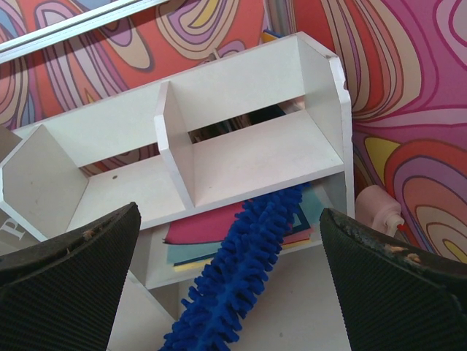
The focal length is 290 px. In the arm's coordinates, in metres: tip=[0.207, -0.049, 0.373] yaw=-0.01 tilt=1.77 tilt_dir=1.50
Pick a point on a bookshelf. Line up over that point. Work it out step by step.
Bookshelf: pixel (303, 145)
Going straight down, the gripper lands at: (276, 322)
Gap right in the picture: about 0.061 m
Gap up in the picture: about 0.216 m
Picture right, in the arm's axes = (cos(yaw), sin(yaw)) = (cos(-0.01), sin(-0.01)) = (1.000, -0.010)
Picture up, in the arm's axes = (-sin(yaw), cos(yaw)) = (0.010, 1.000)
Move = gap right * picture right + gap up * picture up = 0.061 * (1.000, -0.010) + 0.216 * (0.010, 1.000) = (0.063, 0.215) m
Target = tip + move = (0.207, -0.049) + (0.063, 0.215) = (0.270, 0.166) m
Distance to move = sqrt(0.063^2 + 0.215^2) = 0.224 m
Lined up already (within 0.02 m)? 0.224 >= 0.02, so no
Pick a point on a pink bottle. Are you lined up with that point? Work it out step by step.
Pink bottle: pixel (376, 210)
Going straight down, the gripper lands at: (276, 322)
Gap right in the picture: about 0.167 m
Gap up in the picture: about 0.252 m
Picture right, in the arm's axes = (cos(yaw), sin(yaw)) = (cos(-0.01), sin(-0.01)) = (1.000, -0.010)
Picture up, in the arm's axes = (-sin(yaw), cos(yaw)) = (0.010, 1.000)
Move = gap right * picture right + gap up * picture up = 0.167 * (1.000, -0.010) + 0.252 * (0.010, 1.000) = (0.170, 0.250) m
Target = tip + move = (0.207, -0.049) + (0.170, 0.250) = (0.377, 0.201) m
Distance to move = sqrt(0.170^2 + 0.250^2) = 0.302 m
Lined up (within 0.02 m)? 0.302 >= 0.02, so no
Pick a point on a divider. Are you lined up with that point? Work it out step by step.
Divider: pixel (176, 146)
Going straight down, the gripper lands at: (276, 322)
Gap right in the picture: about -0.082 m
Gap up in the picture: about 0.173 m
Picture right, in the arm's axes = (cos(yaw), sin(yaw)) = (cos(-0.01), sin(-0.01)) = (1.000, -0.010)
Picture up, in the arm's axes = (-sin(yaw), cos(yaw)) = (0.010, 1.000)
Move = gap right * picture right + gap up * picture up = -0.082 * (1.000, -0.010) + 0.173 * (0.010, 1.000) = (-0.080, 0.174) m
Target = tip + move = (0.207, -0.049) + (-0.080, 0.174) = (0.127, 0.125) m
Distance to move = sqrt((-0.080)^2 + 0.174^2) = 0.192 m
Lined up (within 0.02 m)? 0.192 >= 0.02, so no
